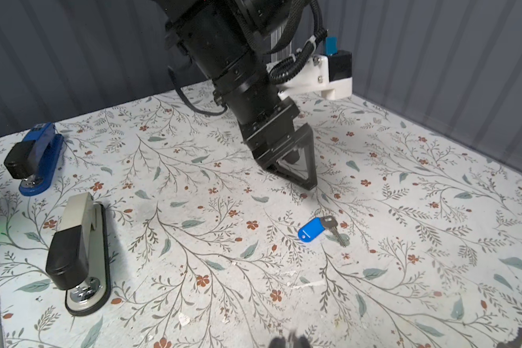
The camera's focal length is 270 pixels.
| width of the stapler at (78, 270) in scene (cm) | 6.7 |
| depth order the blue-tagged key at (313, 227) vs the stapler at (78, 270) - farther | blue-tagged key |
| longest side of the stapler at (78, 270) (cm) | 14.7 |
